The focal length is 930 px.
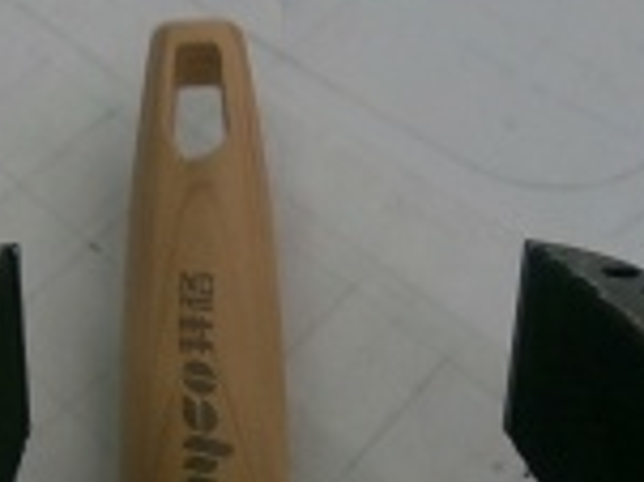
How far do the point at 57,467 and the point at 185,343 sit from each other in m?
0.03

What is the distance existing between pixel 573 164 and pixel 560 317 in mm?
88

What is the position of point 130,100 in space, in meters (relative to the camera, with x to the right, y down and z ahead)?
(-0.038, -0.028, 0.179)

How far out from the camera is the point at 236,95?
0.518 ft

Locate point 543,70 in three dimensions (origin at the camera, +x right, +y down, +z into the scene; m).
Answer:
(0.042, -0.033, 0.191)

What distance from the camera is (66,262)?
0.520ft

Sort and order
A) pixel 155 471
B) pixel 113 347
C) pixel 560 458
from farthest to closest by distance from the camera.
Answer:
pixel 113 347 → pixel 155 471 → pixel 560 458

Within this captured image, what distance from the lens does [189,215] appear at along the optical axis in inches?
5.54

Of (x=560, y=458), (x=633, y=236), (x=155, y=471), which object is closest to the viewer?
(x=560, y=458)

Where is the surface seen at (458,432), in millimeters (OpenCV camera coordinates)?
(21, 30, 149)

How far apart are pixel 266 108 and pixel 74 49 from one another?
0.137 ft

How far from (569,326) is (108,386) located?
0.260 ft

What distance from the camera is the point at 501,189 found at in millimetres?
175

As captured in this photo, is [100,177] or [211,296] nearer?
[211,296]

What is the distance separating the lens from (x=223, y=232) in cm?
14.0

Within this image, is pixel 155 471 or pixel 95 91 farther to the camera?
pixel 95 91

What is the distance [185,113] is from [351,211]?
1.41 inches

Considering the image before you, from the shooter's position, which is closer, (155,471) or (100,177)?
(155,471)

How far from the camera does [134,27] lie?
0.19 meters

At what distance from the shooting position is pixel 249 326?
13.3 cm

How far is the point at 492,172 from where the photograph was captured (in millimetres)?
177

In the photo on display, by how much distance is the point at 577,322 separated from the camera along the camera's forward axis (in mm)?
93

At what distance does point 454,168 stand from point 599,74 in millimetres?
38
